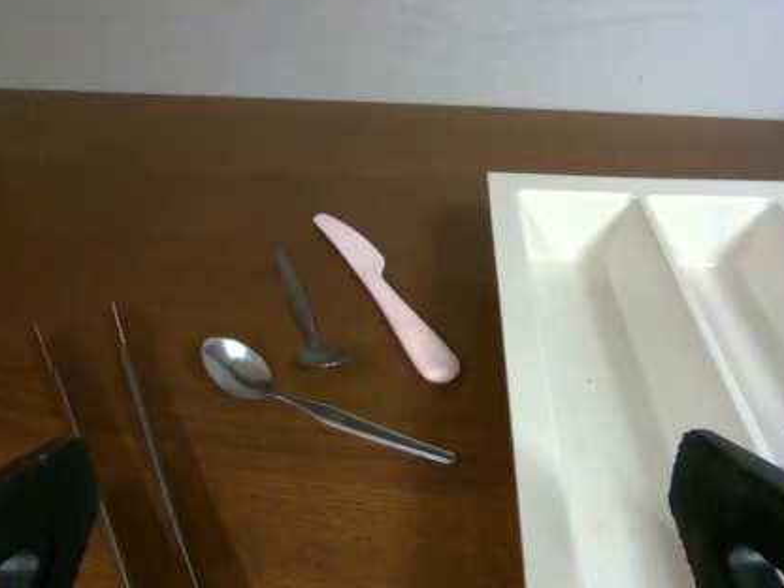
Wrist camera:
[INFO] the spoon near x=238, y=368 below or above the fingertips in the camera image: above
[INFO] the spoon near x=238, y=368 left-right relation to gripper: left
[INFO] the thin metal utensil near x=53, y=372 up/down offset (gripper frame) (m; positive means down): 0.131
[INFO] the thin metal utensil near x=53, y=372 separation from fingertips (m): 0.297
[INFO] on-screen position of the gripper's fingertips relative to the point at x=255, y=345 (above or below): below
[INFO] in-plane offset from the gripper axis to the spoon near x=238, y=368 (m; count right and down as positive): [-0.080, 0.128]
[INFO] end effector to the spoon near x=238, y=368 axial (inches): 7.7
